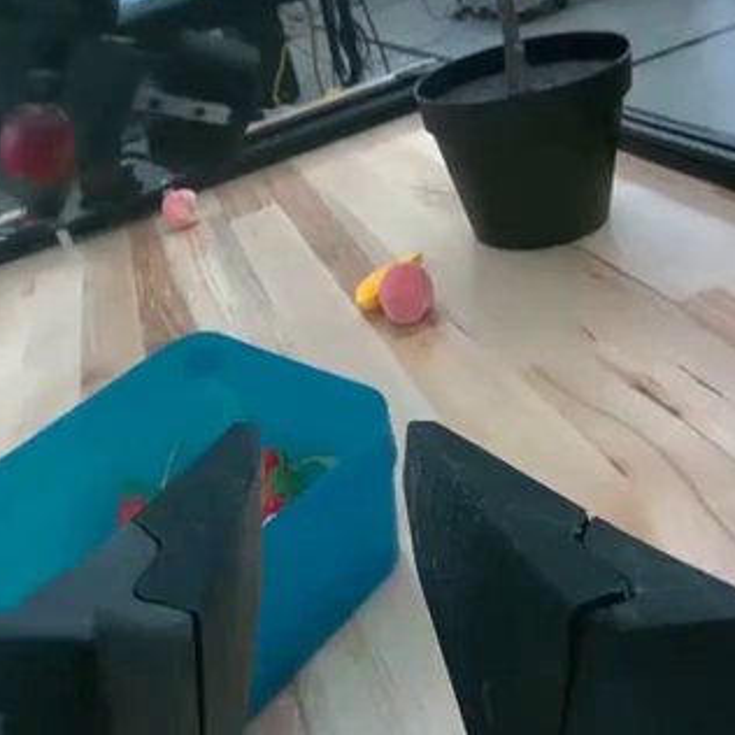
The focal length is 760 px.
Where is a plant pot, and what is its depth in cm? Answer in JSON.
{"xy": [526, 143], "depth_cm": 40.9}
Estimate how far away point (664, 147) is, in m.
0.491
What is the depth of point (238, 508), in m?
0.077
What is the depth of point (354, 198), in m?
0.603
